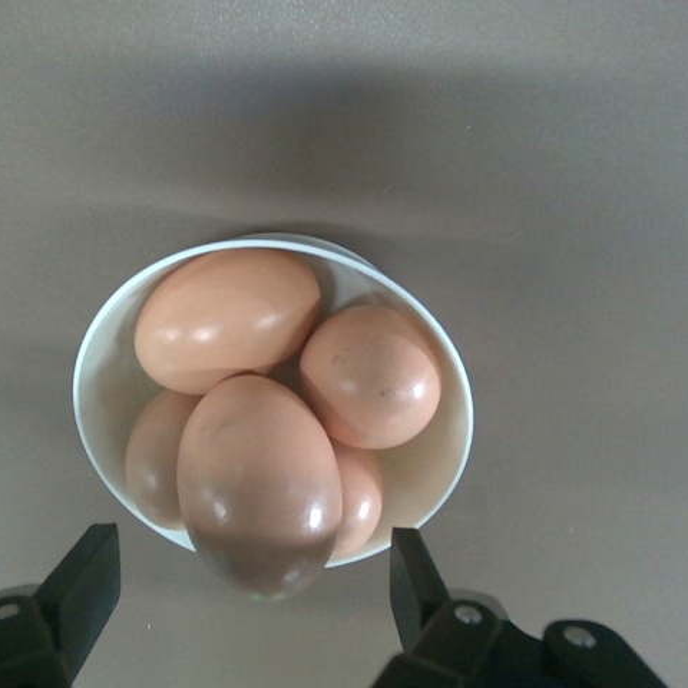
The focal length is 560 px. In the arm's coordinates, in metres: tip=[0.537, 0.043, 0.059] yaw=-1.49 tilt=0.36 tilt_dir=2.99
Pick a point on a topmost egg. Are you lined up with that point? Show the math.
Topmost egg: pixel (257, 480)
Where the gripper would land: (259, 548)
Gap right in the picture ≈ 0.002 m
Gap up in the picture ≈ 0.032 m
Picture right, in the arm's axes = (cos(yaw), sin(yaw)) = (cos(-1.49), sin(-1.49)) = (0.081, -0.997)
Picture up, in the arm's axes = (-sin(yaw), cos(yaw)) = (0.997, 0.081)
Move = gap right · picture right + gap up · picture up = 0.002 · (0.081, -0.997) + 0.032 · (0.997, 0.081) = (0.032, 0.001) m
New position = tip + move = (0.537, 0.043) + (0.032, 0.001) = (0.569, 0.044) m
Length of the move = √(0.032² + 0.001²) = 0.032 m
Lined up (within 0.02 m)? 0.032 ≥ 0.02, so no
